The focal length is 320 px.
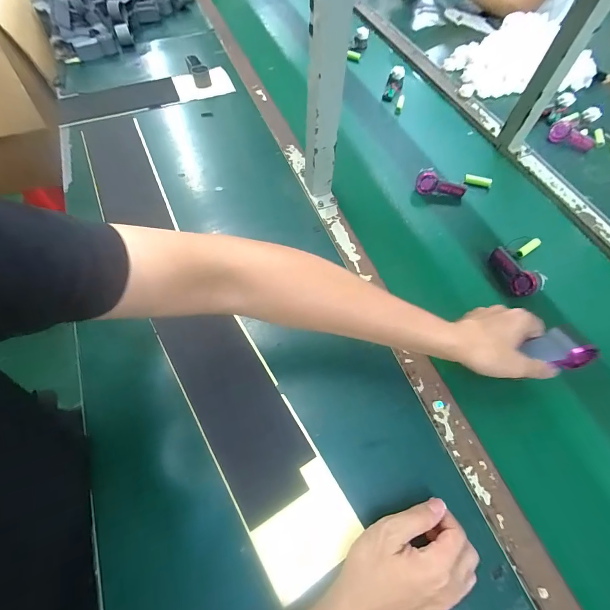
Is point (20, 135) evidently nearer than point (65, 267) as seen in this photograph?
No

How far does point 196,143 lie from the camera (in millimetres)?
685

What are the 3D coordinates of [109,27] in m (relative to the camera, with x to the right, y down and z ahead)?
(-0.551, -0.781, 0.955)

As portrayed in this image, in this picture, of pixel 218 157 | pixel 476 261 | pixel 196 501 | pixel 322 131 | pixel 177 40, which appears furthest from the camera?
pixel 177 40

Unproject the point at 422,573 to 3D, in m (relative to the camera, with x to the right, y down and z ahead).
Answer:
(0.102, 0.233, 0.264)

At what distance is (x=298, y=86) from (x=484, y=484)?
1.04m

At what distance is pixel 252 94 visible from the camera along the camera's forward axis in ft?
2.63

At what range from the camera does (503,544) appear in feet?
1.09

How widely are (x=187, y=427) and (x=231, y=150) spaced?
1.801 feet

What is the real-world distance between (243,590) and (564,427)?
426 mm

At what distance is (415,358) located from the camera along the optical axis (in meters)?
0.44

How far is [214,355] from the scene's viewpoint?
0.46 meters

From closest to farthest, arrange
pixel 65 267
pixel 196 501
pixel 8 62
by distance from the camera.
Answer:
pixel 65 267 < pixel 196 501 < pixel 8 62

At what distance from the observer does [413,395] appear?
0.42 m

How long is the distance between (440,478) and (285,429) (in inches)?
7.44

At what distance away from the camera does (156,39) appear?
3.187 feet

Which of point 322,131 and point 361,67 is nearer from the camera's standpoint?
point 322,131

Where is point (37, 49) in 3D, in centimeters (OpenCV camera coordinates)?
(-96.6, -91.9, 122.5)

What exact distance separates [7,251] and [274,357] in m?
0.30

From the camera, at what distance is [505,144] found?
708 millimetres

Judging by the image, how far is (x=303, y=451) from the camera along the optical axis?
0.38m

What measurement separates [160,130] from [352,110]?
0.43m

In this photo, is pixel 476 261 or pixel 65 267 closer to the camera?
pixel 65 267
